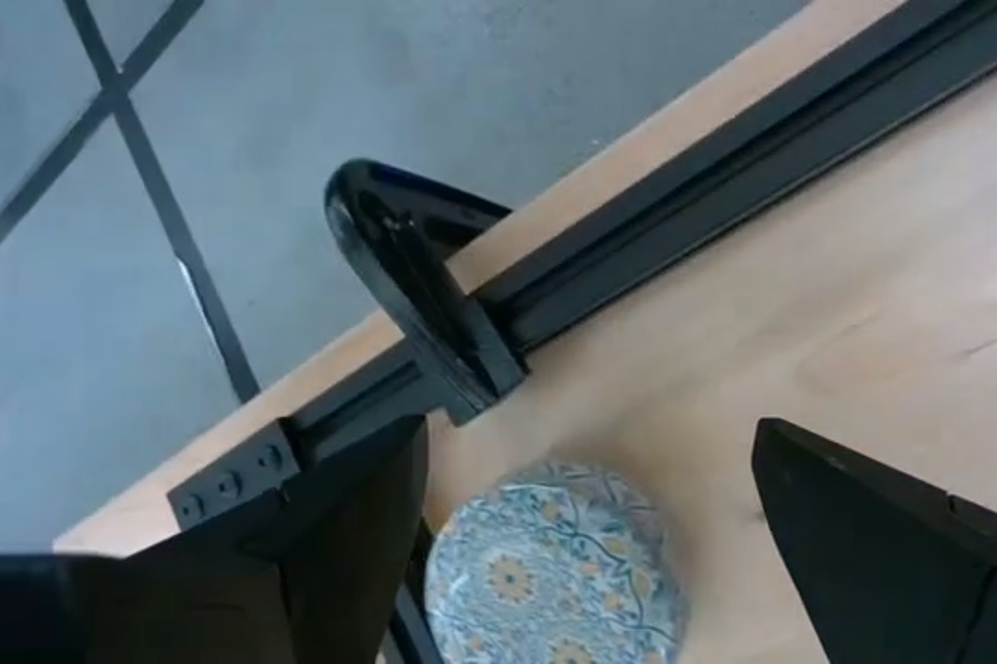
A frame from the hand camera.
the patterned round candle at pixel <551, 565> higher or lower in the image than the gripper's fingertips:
lower
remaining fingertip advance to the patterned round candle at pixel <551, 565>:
0.6 inches
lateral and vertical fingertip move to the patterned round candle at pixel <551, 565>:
left: 0.2 inches, down: 1.6 inches
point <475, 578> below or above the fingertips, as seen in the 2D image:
below
